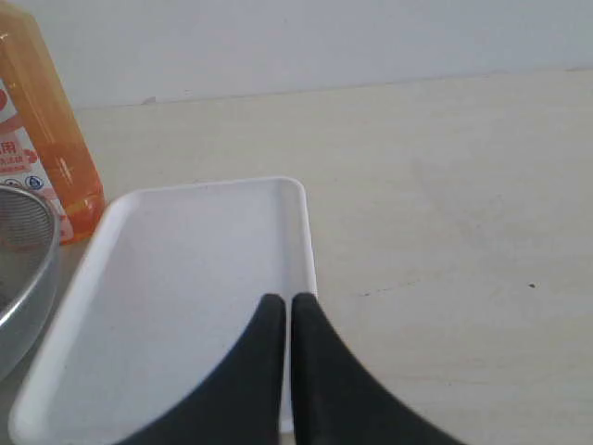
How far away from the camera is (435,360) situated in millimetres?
303

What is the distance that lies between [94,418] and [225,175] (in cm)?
28.0

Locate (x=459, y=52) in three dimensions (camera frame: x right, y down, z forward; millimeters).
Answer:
(230, -211, 645)

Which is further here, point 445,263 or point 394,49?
point 394,49

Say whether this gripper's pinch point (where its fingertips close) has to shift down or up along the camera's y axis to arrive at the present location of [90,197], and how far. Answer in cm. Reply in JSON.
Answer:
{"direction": "up", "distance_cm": 3.7}

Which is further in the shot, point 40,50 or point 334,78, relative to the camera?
point 334,78

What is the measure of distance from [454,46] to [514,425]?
1.701 feet

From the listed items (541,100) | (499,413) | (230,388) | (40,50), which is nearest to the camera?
(230,388)

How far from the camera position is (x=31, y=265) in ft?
1.212

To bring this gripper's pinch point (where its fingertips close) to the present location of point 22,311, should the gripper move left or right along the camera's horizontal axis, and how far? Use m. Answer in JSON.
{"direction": "left", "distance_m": 0.158}

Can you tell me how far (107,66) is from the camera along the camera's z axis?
0.638 meters

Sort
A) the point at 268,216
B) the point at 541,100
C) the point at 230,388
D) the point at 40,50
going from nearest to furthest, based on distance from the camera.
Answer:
the point at 230,388 < the point at 40,50 < the point at 268,216 < the point at 541,100

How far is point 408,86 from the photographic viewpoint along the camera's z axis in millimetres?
666

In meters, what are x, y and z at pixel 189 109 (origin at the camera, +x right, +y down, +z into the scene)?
(-0.153, -0.135, 0.664)

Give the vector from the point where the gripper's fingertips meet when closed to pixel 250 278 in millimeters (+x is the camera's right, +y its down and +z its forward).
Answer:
(-36, 30, 255)

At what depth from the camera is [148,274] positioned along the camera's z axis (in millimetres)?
388

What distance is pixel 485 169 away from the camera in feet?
1.564

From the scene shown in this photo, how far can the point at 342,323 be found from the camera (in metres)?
0.332

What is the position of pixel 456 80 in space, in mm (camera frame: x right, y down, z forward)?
(234, -178, 667)

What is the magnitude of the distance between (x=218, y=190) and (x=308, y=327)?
15.54 inches

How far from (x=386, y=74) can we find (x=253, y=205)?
1.080ft

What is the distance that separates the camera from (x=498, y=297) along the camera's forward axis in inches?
13.43

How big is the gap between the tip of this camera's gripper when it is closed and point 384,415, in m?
0.055

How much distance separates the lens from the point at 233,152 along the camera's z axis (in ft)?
1.804

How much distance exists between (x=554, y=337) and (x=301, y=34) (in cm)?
47.5

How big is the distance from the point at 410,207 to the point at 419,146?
0.386 ft
